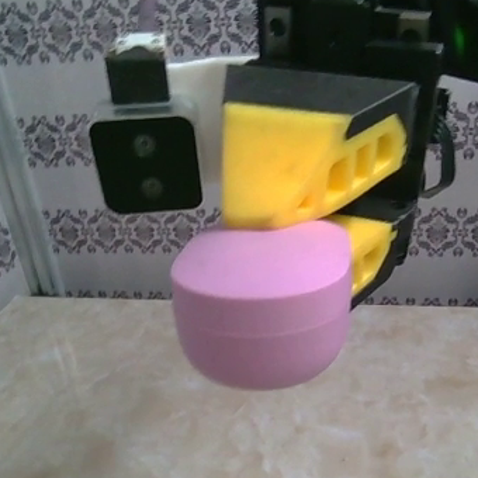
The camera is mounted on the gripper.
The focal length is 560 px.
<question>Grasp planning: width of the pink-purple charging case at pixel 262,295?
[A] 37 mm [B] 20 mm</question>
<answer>A</answer>
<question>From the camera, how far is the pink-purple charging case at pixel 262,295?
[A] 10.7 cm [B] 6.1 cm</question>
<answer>A</answer>
